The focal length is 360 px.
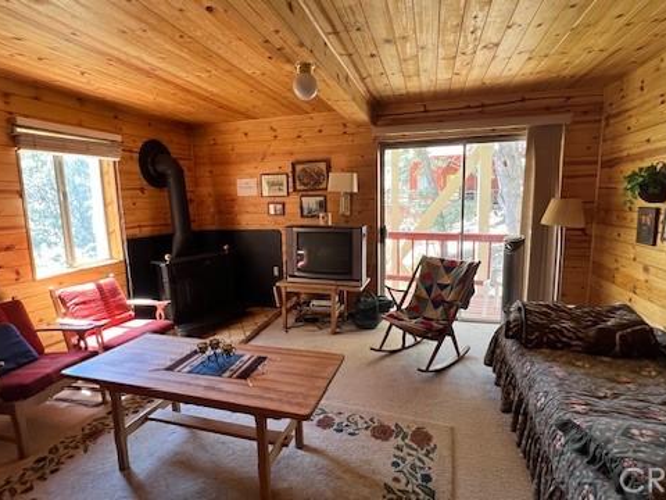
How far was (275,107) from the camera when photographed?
12.7 feet

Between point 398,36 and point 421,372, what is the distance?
2468mm

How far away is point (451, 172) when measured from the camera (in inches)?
181

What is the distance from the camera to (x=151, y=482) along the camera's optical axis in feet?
6.02

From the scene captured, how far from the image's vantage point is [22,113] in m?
2.79

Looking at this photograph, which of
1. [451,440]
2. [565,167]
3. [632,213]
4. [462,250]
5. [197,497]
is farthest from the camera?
[462,250]

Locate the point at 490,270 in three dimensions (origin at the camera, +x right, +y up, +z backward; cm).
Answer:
(212, -27, -494)

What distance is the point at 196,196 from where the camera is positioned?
483 centimetres

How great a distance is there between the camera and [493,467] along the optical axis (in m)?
1.93

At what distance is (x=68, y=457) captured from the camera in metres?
2.03

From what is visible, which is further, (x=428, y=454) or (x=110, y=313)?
(x=110, y=313)

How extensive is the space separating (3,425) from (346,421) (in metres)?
2.27

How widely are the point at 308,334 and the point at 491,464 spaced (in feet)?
7.45

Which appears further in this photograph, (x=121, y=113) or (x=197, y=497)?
(x=121, y=113)

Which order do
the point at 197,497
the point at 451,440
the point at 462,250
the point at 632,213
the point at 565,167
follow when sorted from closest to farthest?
1. the point at 197,497
2. the point at 451,440
3. the point at 632,213
4. the point at 565,167
5. the point at 462,250

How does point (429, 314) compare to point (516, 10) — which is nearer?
point (516, 10)

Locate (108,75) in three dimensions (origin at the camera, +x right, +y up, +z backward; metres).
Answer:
(-1.70, 1.32, -2.69)

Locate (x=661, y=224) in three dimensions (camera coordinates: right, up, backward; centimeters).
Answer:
(229, 18, -257)

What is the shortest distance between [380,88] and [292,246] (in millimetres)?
1898

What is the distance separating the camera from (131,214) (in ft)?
12.5

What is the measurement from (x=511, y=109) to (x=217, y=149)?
346 cm

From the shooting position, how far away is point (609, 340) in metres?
2.16

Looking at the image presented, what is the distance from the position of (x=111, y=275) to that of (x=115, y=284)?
0.23 meters
